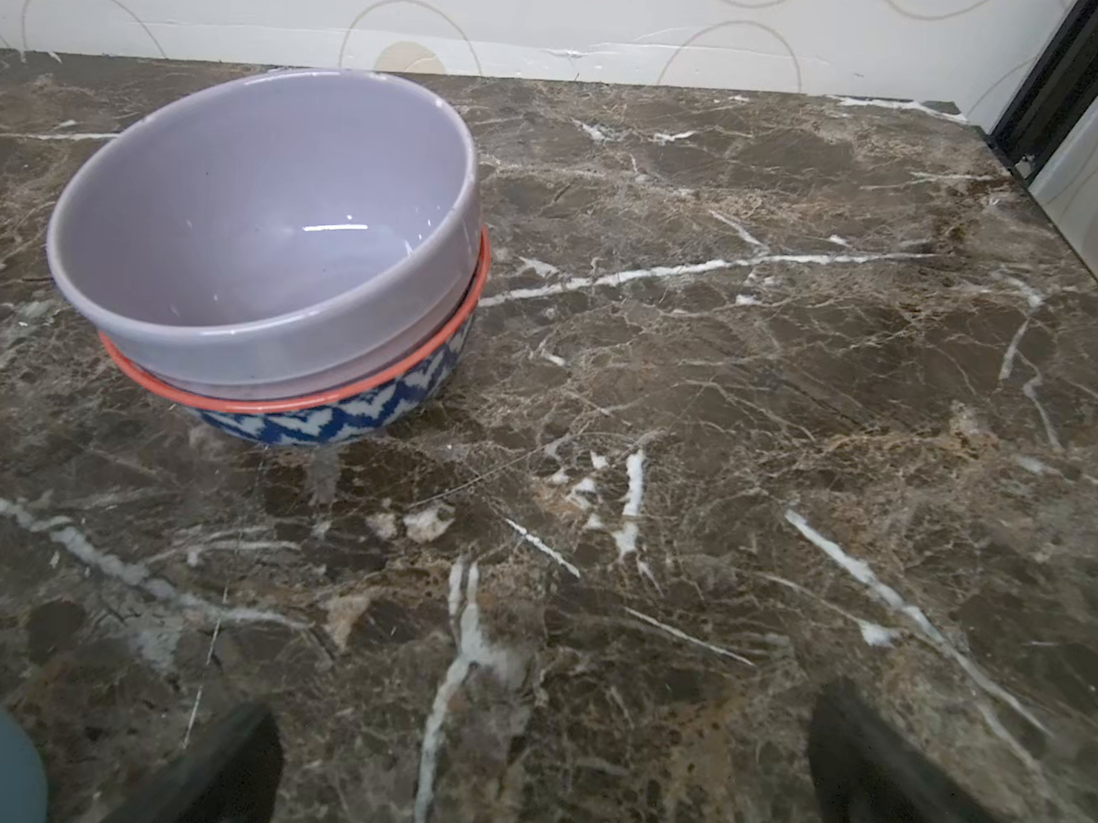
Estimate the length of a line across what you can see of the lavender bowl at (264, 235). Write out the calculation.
Actual size ≈ 10.2 cm
Edge pixels: (58, 284), (476, 191)
Size in the image = sqrt((476 - 58)^2 + (284 - 191)^2) = 428 px
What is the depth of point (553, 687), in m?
0.158
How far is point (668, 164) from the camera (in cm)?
31.8
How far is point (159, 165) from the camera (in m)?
0.172
